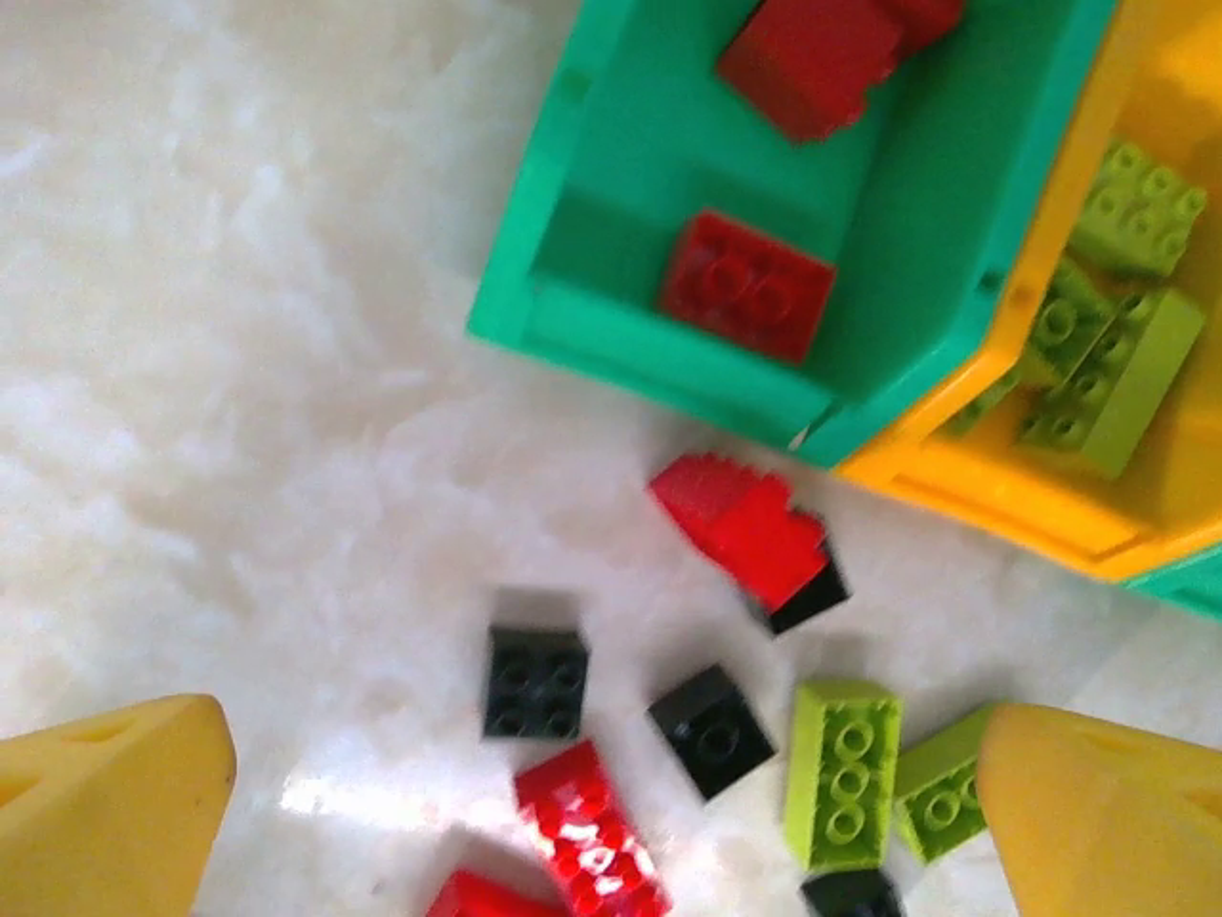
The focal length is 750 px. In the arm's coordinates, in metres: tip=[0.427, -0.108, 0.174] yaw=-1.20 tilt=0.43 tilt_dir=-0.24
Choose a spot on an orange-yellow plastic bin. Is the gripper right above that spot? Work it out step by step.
Orange-yellow plastic bin: pixel (1152, 94)
Spot straight below the gripper: (480, 517)
Offset right in the picture: about 0.235 m
Offset up in the picture: about 0.148 m
Picture right, in the arm's axes = (cos(yaw), sin(yaw)) = (cos(-1.20), sin(-1.20)) = (0.362, -0.932)
Picture up, in the arm's axes = (-sin(yaw), cos(yaw)) = (0.932, 0.362)
Move = offset right * picture right + offset up * picture up = 0.235 * (0.362, -0.932) + 0.148 * (0.932, 0.362) = (0.223, -0.165) m
Goal = tip + move = (0.427, -0.108) + (0.223, -0.165) = (0.650, -0.273) m
Length of the move = sqrt(0.223^2 + (-0.165)^2) = 0.277 m
Lined up (within 0.02 m)? 0.277 >= 0.02, so no
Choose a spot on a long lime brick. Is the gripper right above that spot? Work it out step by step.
Long lime brick: pixel (846, 721)
Spot straight below the gripper: (480, 517)
Offset right in the picture: about 0.125 m
Offset up in the picture: about -0.074 m
Picture right, in the arm's axes = (cos(yaw), sin(yaw)) = (cos(-1.20), sin(-1.20)) = (0.362, -0.932)
Picture up, in the arm's axes = (-sin(yaw), cos(yaw)) = (0.932, 0.362)
Move = offset right * picture right + offset up * picture up = 0.125 * (0.362, -0.932) + (-0.074) * (0.932, 0.362) = (-0.024, -0.143) m
Goal = tip + move = (0.427, -0.108) + (-0.024, -0.143) = (0.403, -0.251) m
Length of the move = sqrt((-0.024)^2 + (-0.143)^2) = 0.145 m
Lined up (within 0.02 m)? 0.145 >= 0.02, so no
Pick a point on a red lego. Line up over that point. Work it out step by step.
Red lego: pixel (736, 281)
Spot straight below the gripper: (480, 517)
Offset right in the picture: about 0.075 m
Offset up in the picture: about 0.075 m
Picture right, in the arm's axes = (cos(yaw), sin(yaw)) = (cos(-1.20), sin(-1.20)) = (0.362, -0.932)
Picture up, in the arm's axes = (-sin(yaw), cos(yaw)) = (0.932, 0.362)
Move = offset right * picture right + offset up * picture up = 0.075 * (0.362, -0.932) + 0.075 * (0.932, 0.362) = (0.097, -0.043) m
Goal = tip + move = (0.427, -0.108) + (0.097, -0.043) = (0.524, -0.151) m
Length of the move = sqrt(0.097^2 + (-0.043)^2) = 0.106 m
Lined up before moving (within 0.02 m)? 0.106 >= 0.02, so no
